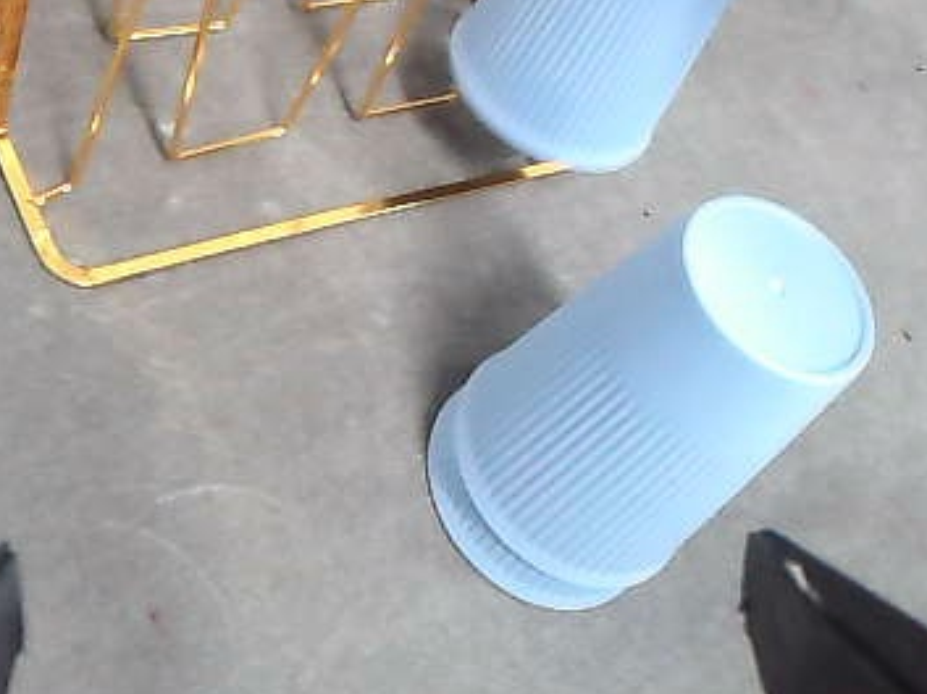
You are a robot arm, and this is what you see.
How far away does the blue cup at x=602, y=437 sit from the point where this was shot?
About 31.9 cm.
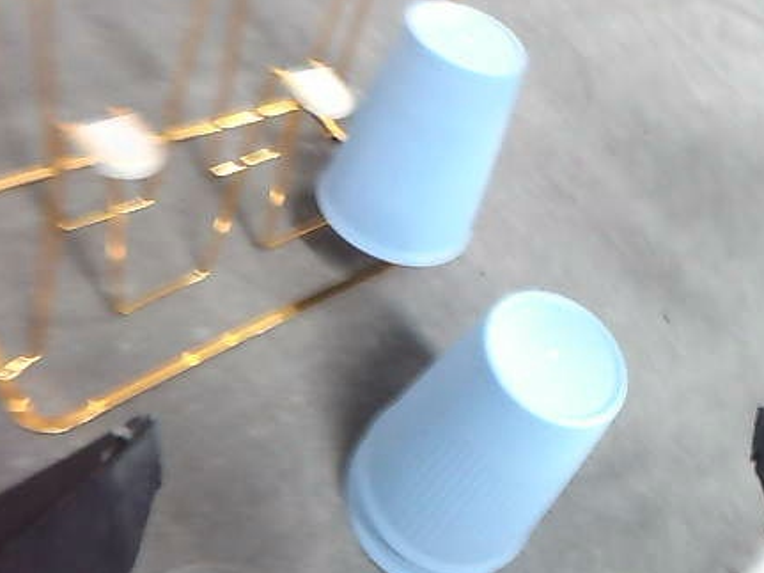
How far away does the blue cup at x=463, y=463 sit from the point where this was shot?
About 29.1 cm.
